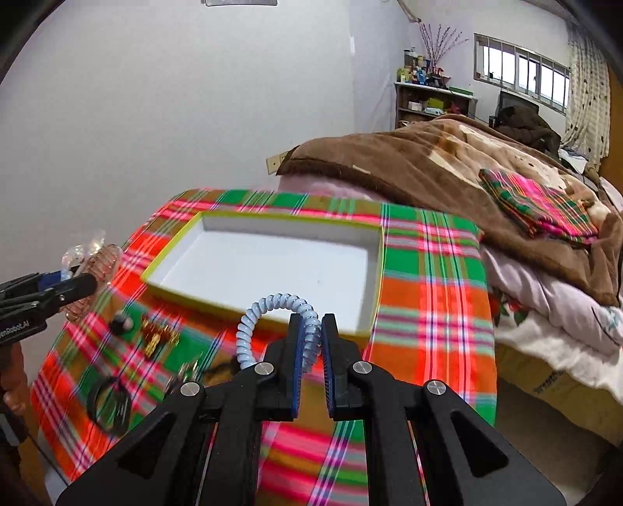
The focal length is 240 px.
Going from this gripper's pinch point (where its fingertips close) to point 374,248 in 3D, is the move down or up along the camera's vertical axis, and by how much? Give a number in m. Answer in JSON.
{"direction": "up", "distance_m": 0.053}

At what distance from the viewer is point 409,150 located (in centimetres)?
53.3

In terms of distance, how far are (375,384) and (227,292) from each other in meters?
0.232

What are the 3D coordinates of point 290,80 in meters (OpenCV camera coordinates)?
(-0.099, -0.958, 1.002)

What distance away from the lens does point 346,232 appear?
0.980 feet

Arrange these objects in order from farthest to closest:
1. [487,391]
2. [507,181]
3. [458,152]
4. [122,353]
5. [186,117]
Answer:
[186,117], [458,152], [507,181], [122,353], [487,391]

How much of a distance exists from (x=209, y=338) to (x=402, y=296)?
0.208m

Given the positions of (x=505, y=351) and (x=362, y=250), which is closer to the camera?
(x=362, y=250)

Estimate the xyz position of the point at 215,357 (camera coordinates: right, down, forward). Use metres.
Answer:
(-0.092, 0.094, 0.208)

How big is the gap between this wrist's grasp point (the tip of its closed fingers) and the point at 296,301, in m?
0.018

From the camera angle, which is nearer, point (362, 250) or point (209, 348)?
point (209, 348)

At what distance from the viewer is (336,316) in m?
0.232

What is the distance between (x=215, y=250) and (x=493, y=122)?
7.351 feet

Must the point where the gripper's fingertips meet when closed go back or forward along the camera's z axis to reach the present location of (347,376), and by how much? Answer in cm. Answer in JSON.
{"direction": "back", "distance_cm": 5.6}

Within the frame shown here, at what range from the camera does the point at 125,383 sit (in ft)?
0.594

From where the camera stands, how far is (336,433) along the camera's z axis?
15.2cm

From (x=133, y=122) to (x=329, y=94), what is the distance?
1.129 meters

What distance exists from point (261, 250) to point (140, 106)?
0.844m

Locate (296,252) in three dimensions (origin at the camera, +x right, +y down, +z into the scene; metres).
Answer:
(-0.017, -0.011, 0.304)

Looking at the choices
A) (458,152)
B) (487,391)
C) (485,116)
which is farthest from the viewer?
(485,116)

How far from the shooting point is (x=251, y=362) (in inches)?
4.68

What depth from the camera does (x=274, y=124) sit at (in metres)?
1.086

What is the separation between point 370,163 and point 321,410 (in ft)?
1.496

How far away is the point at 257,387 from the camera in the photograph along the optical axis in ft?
0.225

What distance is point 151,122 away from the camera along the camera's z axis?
2.135ft

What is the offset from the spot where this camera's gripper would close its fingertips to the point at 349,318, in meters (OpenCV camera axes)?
(0.038, 0.019, 0.098)

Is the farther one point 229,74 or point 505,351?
point 229,74
